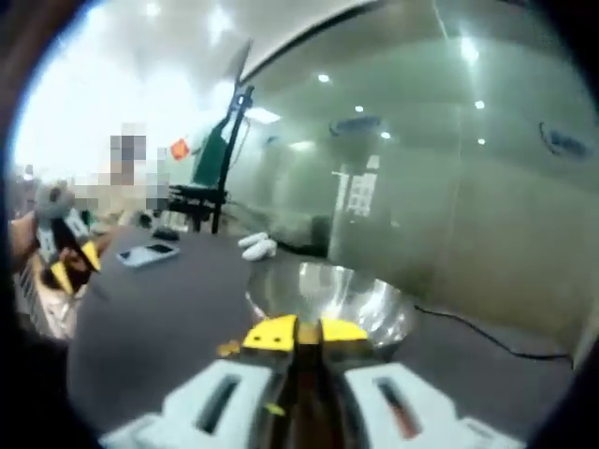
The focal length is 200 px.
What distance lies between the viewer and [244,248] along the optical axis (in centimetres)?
61.7

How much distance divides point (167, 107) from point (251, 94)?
104.13 inches

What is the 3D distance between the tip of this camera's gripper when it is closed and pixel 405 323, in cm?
11.7

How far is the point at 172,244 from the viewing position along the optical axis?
18.51 inches

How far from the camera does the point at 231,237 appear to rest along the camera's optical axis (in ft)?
2.474

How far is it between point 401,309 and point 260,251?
41.1 cm

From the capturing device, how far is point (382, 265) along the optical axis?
0.571 m

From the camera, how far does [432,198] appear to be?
45.8cm

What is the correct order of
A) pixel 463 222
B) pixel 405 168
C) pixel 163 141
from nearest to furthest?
pixel 463 222
pixel 405 168
pixel 163 141

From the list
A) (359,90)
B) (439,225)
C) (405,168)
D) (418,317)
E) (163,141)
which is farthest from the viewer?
(163,141)

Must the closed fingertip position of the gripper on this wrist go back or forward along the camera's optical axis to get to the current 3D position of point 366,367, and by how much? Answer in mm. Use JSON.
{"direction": "back", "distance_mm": 72}

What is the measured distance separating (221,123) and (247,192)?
68.3 centimetres

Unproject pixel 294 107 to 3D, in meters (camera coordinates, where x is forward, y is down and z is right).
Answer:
(0.966, -0.679, -0.076)

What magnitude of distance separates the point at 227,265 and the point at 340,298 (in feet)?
1.007

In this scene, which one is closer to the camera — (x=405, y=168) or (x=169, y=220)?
(x=405, y=168)

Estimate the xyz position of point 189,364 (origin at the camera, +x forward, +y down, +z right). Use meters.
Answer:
(0.141, 0.144, -0.124)

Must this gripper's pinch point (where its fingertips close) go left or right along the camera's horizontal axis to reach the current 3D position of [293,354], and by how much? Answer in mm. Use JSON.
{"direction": "left", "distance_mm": 17}

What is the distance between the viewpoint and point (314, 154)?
82.2 cm

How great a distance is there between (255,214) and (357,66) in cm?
99.5

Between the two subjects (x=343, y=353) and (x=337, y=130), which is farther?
(x=337, y=130)

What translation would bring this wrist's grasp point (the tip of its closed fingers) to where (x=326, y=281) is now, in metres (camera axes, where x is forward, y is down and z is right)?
(0.162, 0.026, 0.016)

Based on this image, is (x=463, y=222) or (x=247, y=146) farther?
(x=247, y=146)

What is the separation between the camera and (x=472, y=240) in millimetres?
365

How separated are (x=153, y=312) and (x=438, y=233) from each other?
2.046 feet

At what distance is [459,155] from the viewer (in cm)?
39.2

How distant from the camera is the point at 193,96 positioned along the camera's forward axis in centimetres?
211.2

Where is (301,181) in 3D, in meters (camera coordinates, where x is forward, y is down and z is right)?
(0.879, -0.209, -0.027)
